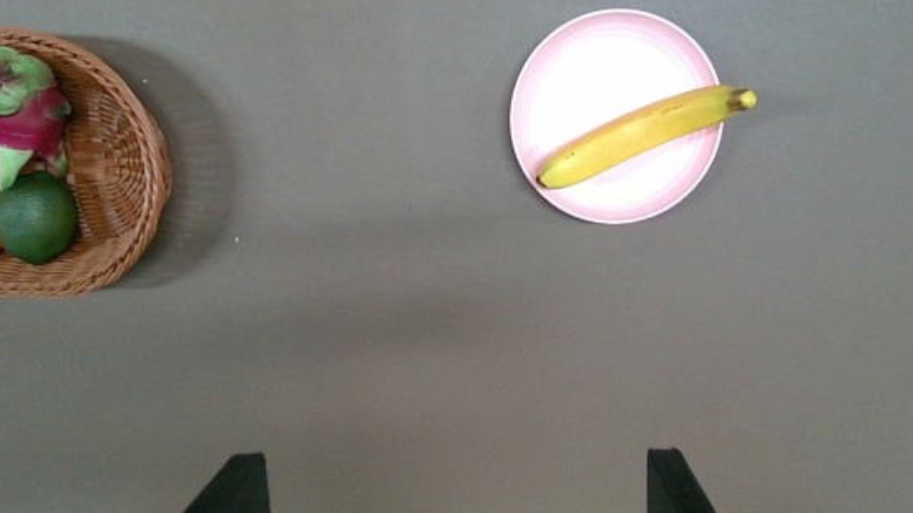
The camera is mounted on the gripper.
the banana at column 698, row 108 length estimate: 20 centimetres.
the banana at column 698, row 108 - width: 4 centimetres.
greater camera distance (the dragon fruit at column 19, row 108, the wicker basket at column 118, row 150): The wicker basket.
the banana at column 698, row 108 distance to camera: 56 centimetres.
